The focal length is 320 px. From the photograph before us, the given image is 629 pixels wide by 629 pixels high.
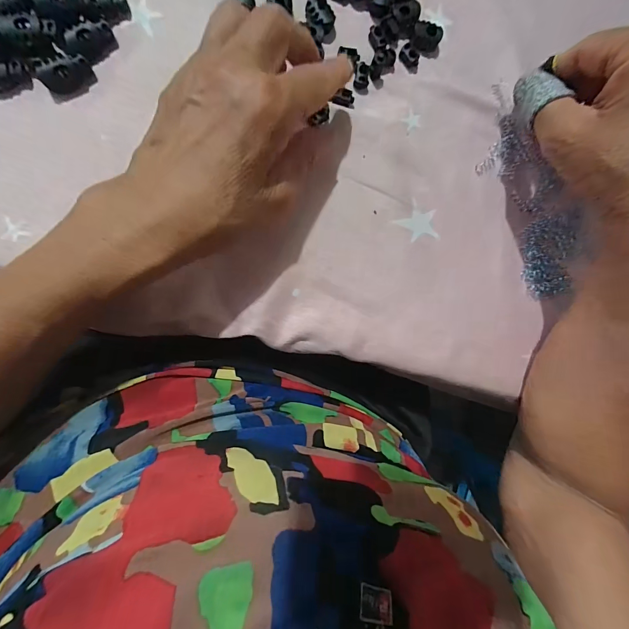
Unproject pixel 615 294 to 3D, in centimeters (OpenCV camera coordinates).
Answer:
(18.2, -1.2, 19.4)

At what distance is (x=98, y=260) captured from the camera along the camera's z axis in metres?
0.148

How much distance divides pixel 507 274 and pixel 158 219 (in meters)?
0.248

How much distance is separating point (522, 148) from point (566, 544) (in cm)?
28.0

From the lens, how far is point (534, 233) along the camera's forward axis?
0.255 meters

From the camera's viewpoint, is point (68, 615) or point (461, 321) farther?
point (461, 321)

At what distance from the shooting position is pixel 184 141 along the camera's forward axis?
0.147m

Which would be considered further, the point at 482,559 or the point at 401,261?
the point at 401,261

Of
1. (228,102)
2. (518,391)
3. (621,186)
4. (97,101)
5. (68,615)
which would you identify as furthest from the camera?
(518,391)

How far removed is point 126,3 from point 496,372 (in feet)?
1.177

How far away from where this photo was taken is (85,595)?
10.6 centimetres

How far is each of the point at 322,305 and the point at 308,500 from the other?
0.405 ft

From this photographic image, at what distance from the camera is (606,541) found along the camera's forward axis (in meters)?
0.204

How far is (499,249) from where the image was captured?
9.96 inches

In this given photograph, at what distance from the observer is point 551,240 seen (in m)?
0.255

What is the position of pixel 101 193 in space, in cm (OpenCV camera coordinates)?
(-9.9, -5.7, 15.0)

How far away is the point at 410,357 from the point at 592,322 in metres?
0.115

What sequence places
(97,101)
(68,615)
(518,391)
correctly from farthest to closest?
(518,391) → (97,101) → (68,615)

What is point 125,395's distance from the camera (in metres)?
0.221

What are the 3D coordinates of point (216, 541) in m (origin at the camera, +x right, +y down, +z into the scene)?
(-0.036, 0.084, 0.119)

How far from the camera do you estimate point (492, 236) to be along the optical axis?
0.830 ft

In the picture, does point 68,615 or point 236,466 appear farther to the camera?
point 236,466
